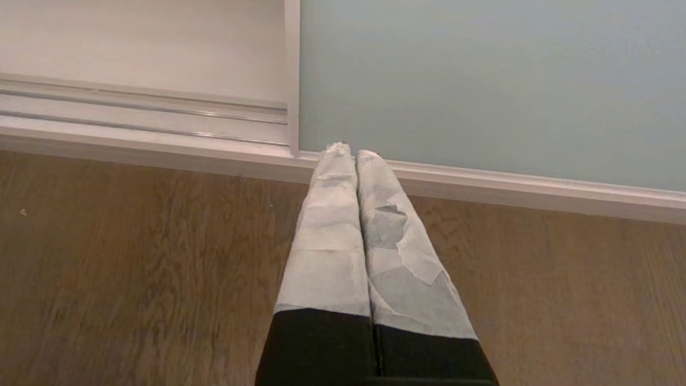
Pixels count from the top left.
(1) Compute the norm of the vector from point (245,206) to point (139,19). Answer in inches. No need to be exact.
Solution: 16 in
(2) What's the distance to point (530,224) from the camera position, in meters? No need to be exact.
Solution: 0.81 m
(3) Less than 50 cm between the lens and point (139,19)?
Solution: no
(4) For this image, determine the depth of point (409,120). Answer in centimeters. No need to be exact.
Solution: 62 cm
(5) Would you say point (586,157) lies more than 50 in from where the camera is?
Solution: no
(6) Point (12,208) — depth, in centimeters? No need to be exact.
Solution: 71 cm
